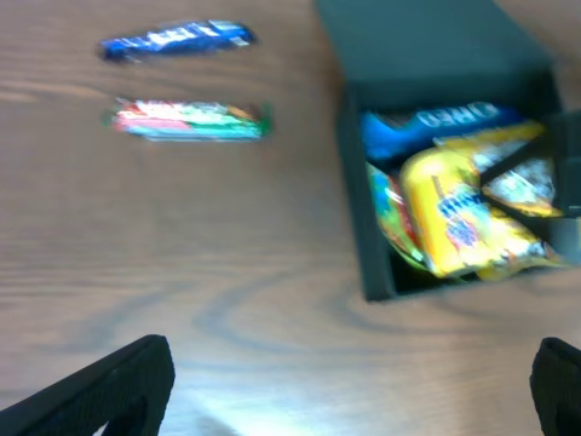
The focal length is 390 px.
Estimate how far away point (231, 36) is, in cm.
37.4
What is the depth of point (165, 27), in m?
0.39
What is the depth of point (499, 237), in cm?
30.9
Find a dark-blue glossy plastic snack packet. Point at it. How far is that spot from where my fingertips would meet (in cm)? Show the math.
Where the fingertips would meet: at (345, 358), depth ~ 9.5 cm
Dark-blue glossy plastic snack packet: at (205, 36), depth ~ 36.8 cm
Forward = object depth - fingertip depth = 36.8 - 9.5 = 27.3 cm
Right of the fingertips ~ -13.5 cm
Down from the fingertips ~ -20.5 cm
Straight-line distance = sqrt(forward**2 + right**2 + down**2) = sqrt(27.3**2 + (-13.5)**2 + (-20.5)**2) = 36.7 cm
